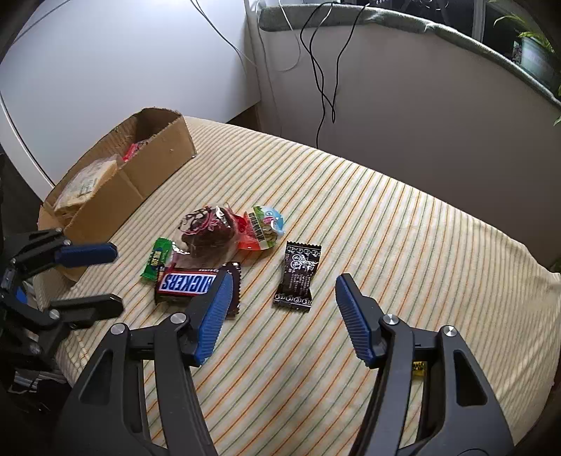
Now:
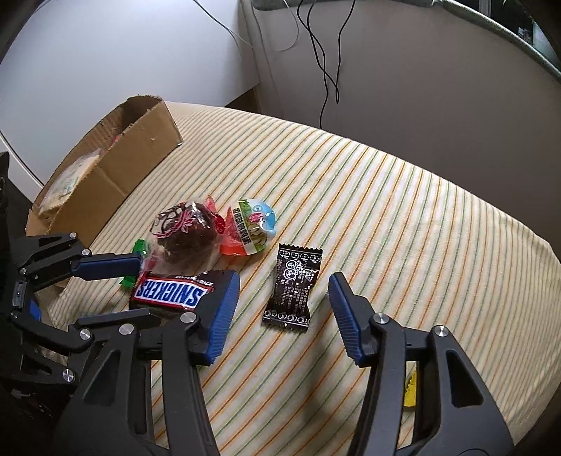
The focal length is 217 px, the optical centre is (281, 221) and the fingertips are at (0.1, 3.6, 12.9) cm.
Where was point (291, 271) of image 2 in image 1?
[296, 262]
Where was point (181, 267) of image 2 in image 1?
[200, 261]
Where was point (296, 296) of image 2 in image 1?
[301, 281]
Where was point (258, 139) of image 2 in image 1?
[266, 156]
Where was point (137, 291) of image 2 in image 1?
[161, 285]
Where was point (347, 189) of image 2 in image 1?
[341, 200]
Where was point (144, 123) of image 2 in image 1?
[165, 135]
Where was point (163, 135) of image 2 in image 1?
[180, 147]
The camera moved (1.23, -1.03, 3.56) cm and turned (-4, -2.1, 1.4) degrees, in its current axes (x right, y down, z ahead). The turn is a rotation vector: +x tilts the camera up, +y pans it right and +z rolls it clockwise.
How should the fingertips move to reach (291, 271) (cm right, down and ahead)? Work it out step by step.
Same point in image 1: (296, 262)
Lens distortion: small
Corrected for the turn = (296, 262) rotated by (4, 2.1, -1.4) degrees = (305, 246)
Shift in y = 246 - 271 = -25 px
Pixels from centre = 246 - 221 = 25 px
Depth = (focal length * move down - pixels from centre * move ahead) / shift = (217 * (-1.03) - 25 * 3.56) / (-25) = (-223.51 - 89) / (-25) = -312.51 / (-25) = 12.5 cm
Right of the camera = (x - centre x) * depth / focal length = (291 - 281) * 12.5 / 217 = 0.6 cm
Down from the camera = (y - centre y) * depth / focal length = (271 - 221) * 12.5 / 217 = 2.9 cm
From the fingertips = (right, down, depth) - fingertips = (0.6, 2.9, 12.5) - (0.1, 3.6, 12.9) = (0.5, -0.7, -0.4) cm
Between the fingers? yes
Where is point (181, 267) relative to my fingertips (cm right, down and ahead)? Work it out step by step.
Same point in image 1: (200, 261)
Lens distortion: too large to triangulate
Depth: about 13.7 cm
Right of the camera: about -7.0 cm
Down from the camera: about 3.2 cm
From the fingertips = (right, down, depth) - fingertips = (-7.0, 3.2, 13.7) - (0.1, 3.6, 12.9) = (-7.1, -0.4, 0.8) cm
Between the fingers? no
